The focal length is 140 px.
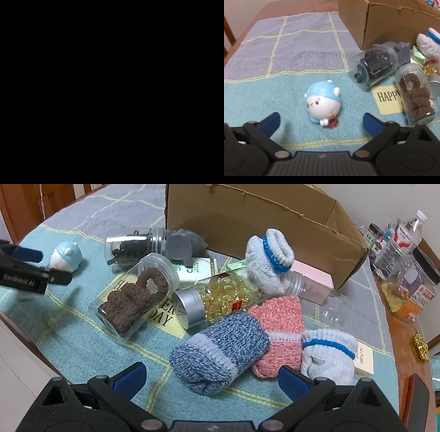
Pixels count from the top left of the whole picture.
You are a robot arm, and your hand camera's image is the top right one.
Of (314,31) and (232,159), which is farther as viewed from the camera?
(314,31)

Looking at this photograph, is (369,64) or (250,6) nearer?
(369,64)

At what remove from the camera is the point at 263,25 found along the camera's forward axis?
0.374 m

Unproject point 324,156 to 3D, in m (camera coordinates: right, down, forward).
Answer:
(-0.003, 0.033, 0.061)

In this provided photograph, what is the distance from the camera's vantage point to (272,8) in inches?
19.71

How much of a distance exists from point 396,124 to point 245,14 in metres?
1.508

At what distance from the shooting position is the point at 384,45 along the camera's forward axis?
21.5 centimetres

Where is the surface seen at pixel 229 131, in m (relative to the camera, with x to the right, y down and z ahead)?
(-0.068, 0.030, 0.069)

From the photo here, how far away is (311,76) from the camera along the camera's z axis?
0.230 m

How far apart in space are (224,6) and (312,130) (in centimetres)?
153.6

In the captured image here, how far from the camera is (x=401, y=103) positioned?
7.90 inches

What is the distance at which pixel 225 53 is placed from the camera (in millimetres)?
544

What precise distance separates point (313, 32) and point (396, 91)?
9.45 inches

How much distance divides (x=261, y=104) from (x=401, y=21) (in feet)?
0.985

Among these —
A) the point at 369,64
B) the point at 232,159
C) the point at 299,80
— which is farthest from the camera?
the point at 299,80

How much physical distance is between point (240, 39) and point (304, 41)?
219mm

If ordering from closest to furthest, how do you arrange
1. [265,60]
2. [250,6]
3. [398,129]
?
[398,129]
[265,60]
[250,6]

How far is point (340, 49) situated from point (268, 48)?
0.166 m

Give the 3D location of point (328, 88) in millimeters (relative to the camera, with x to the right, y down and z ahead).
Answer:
(-4, 1, 160)

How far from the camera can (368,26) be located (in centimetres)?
23.8

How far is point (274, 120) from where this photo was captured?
0.404 ft

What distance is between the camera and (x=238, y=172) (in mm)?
39

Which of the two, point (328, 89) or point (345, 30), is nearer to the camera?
point (328, 89)
